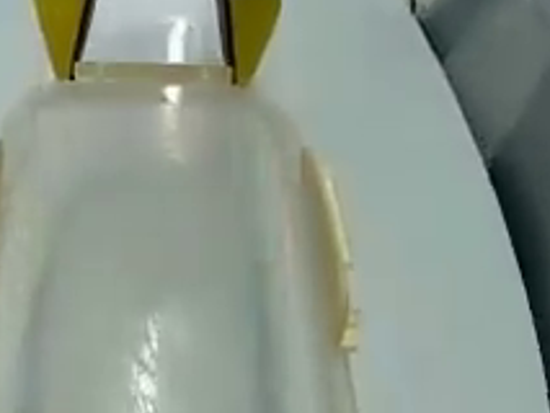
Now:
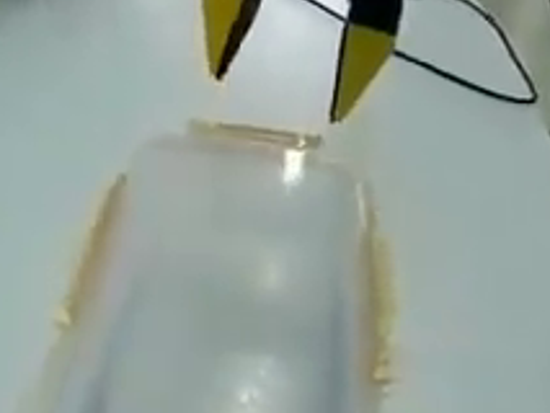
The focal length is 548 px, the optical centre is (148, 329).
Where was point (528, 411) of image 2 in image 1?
[362, 97]
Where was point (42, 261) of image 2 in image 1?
out of view
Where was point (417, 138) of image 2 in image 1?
out of view
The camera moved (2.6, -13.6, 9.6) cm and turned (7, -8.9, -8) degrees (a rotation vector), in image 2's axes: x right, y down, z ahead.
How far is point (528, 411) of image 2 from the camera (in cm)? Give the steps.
Same point in image 1: (362, 97)
Lens distortion: too large to triangulate
Depth ≈ 22.4 cm
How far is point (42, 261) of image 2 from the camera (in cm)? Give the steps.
Same point in image 1: out of view, so can't triangulate
Depth ≈ 29.4 cm
